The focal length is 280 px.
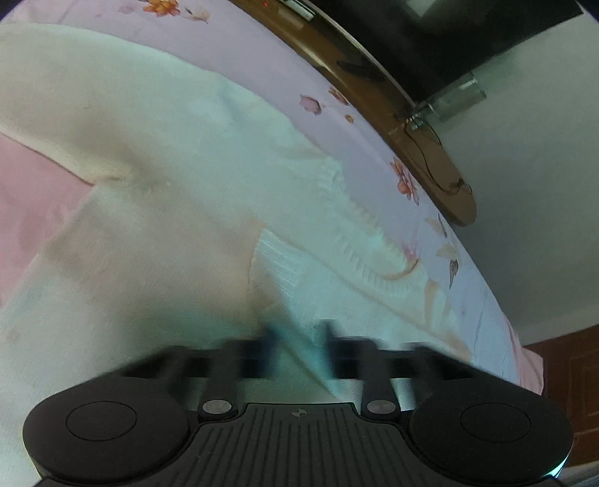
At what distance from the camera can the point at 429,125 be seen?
850mm

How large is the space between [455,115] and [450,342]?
0.912 m

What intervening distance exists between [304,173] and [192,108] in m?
0.100

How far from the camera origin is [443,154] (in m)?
0.884

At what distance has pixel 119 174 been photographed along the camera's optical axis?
0.123 meters

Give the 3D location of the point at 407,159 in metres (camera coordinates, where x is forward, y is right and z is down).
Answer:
(0.628, 0.268, -0.248)

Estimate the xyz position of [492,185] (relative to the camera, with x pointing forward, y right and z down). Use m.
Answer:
(0.936, 0.804, -0.310)

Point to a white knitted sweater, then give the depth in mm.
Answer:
[187,168], 151 mm

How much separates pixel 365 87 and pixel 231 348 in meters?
0.764

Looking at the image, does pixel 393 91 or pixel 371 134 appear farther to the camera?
pixel 393 91

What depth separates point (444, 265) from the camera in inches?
13.62

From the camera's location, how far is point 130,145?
131 mm

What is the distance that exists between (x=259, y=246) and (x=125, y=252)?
0.258 feet

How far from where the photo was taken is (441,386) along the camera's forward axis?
0.212ft

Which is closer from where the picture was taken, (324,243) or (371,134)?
(324,243)

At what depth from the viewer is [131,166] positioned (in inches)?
5.07

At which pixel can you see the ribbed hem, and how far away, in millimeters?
(359, 232), 239 millimeters

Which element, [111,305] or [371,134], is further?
[371,134]

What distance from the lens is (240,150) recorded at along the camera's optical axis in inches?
7.15
